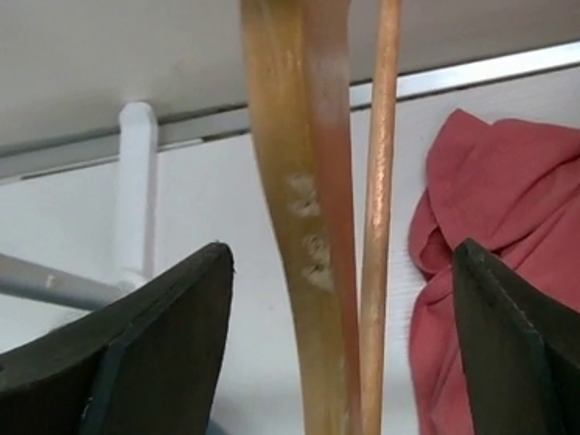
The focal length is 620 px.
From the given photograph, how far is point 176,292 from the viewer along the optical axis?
11.3 cm

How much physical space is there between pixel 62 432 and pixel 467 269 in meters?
0.083

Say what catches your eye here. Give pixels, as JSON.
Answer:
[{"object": "hanger", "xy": [290, 106]}]

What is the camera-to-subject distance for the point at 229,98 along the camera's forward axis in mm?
596

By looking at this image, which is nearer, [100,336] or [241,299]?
[100,336]

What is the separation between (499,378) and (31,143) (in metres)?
0.627

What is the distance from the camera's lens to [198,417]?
0.404 ft

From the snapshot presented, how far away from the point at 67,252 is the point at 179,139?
146 millimetres

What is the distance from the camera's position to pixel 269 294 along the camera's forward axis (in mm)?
536

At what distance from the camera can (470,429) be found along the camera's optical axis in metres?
0.437

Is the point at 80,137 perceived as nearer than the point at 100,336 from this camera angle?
No

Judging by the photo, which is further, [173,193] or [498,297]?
[173,193]

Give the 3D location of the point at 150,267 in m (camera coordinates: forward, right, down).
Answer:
(0.566, -0.122, 0.044)

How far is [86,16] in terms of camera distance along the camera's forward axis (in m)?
0.467

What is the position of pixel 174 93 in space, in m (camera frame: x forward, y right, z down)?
(0.580, -0.106, -0.115)

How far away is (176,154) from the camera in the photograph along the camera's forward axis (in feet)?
1.950

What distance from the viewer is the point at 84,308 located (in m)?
0.483

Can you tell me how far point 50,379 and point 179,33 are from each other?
456 mm
